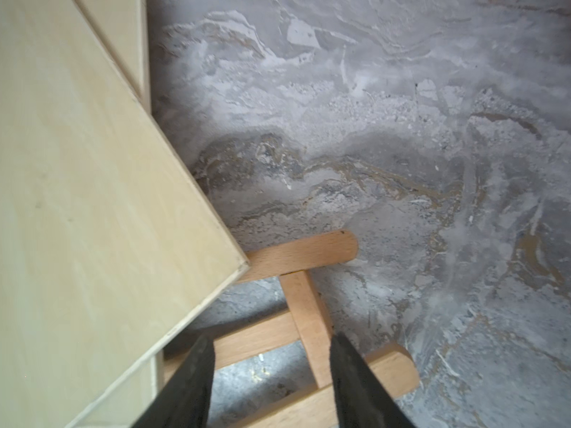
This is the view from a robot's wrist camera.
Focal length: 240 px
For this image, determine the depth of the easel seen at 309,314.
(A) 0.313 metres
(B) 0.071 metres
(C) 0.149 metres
C
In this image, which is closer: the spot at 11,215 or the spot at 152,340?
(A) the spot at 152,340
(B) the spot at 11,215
A
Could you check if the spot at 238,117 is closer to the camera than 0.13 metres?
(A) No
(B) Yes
A
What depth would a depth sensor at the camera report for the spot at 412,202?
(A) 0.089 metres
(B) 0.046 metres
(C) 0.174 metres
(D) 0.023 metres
C
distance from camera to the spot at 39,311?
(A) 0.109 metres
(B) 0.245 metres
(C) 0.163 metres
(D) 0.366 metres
C
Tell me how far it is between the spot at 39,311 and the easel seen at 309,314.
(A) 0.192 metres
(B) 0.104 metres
A
